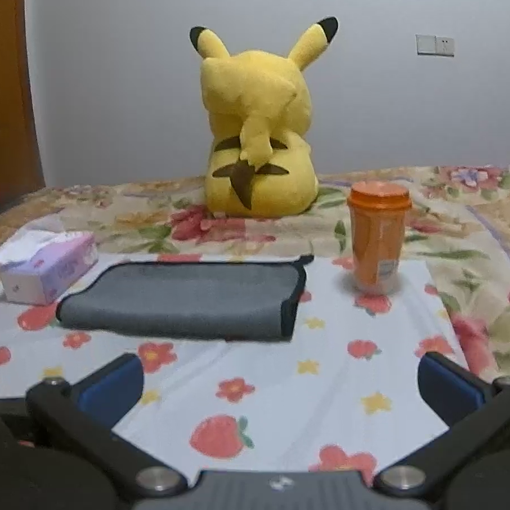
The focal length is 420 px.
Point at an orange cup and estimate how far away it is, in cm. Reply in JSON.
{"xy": [379, 205], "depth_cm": 47.4}
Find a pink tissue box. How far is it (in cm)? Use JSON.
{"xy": [35, 281], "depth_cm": 50.5}
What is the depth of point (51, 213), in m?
0.92
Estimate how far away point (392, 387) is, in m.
0.37
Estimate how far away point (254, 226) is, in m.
0.81
